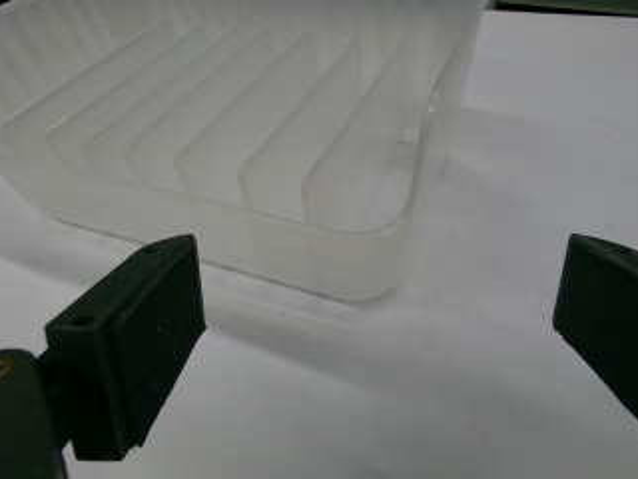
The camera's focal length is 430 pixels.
The surface at (331, 38) appears at a camera distance of 9.3 inches.
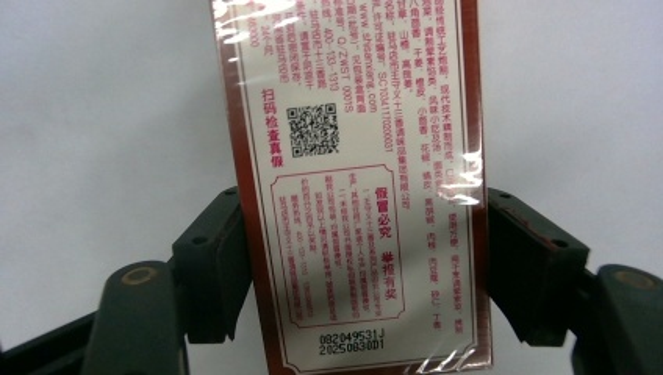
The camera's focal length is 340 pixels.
The surface at (559, 171) appears at a camera distance of 4.2 inches.
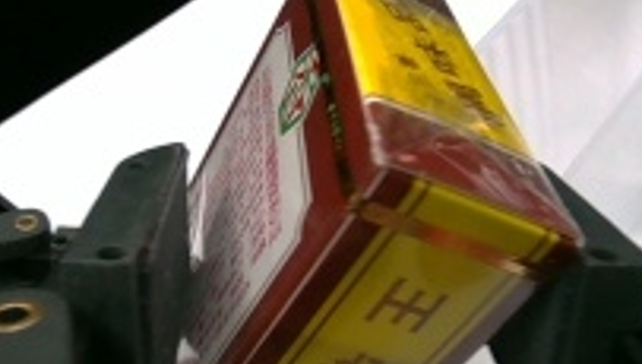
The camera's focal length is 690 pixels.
The surface at (615, 327) appears at a camera distance of 2.9 inches.
